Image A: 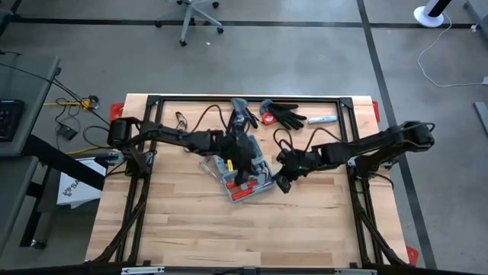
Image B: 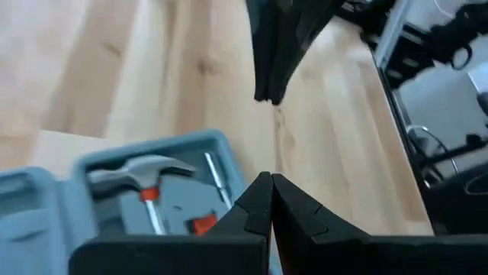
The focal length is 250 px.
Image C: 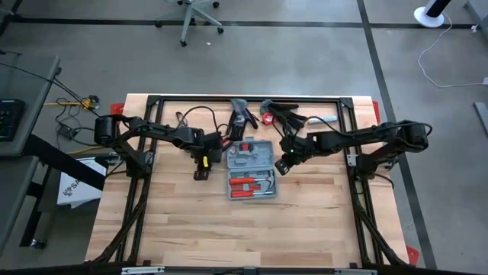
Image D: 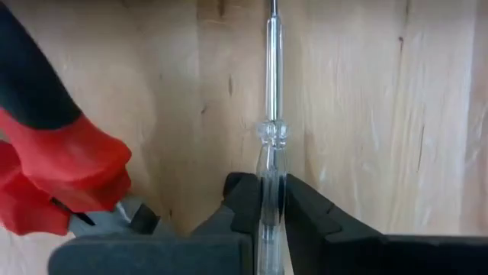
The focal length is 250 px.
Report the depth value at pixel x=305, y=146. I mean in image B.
30 cm
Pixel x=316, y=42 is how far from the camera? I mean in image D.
9 cm
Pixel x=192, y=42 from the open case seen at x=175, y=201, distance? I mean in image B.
20 cm
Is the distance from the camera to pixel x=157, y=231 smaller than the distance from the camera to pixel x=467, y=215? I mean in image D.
Yes
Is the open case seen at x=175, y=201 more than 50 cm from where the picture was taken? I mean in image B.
No
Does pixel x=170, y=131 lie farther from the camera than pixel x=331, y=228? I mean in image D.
Yes
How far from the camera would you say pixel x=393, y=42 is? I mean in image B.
45 cm
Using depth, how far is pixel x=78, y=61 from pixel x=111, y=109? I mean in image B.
6 cm
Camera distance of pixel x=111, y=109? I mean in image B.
22 cm
